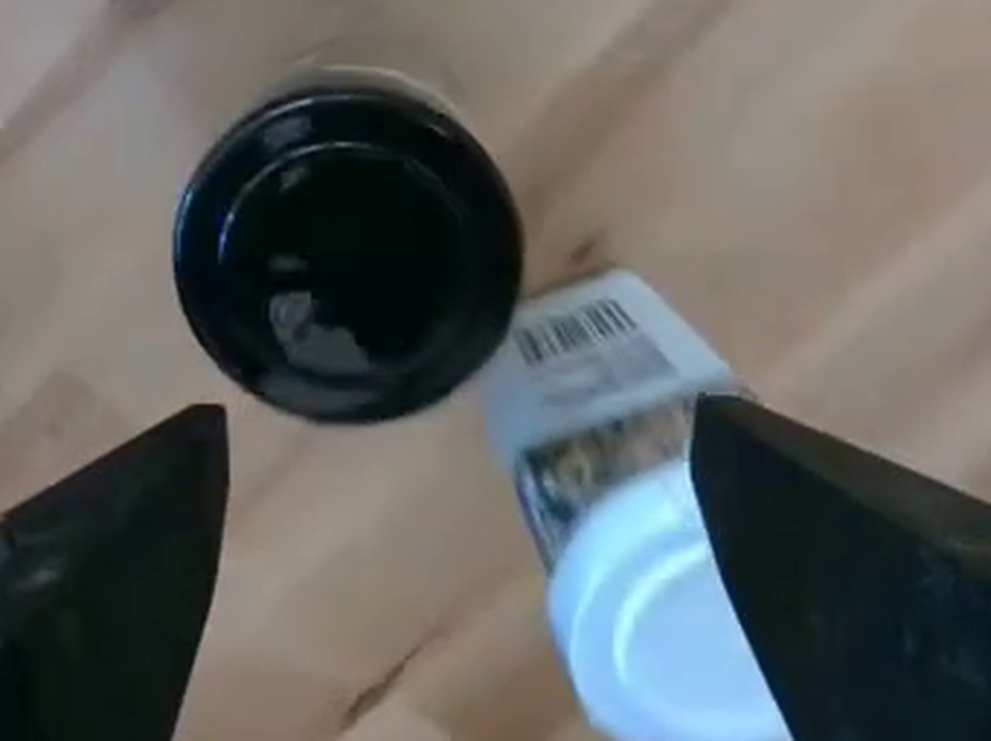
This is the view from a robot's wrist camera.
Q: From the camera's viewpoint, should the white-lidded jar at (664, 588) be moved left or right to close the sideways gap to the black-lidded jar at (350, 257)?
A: left
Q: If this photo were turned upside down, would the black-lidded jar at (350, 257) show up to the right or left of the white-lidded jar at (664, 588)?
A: right
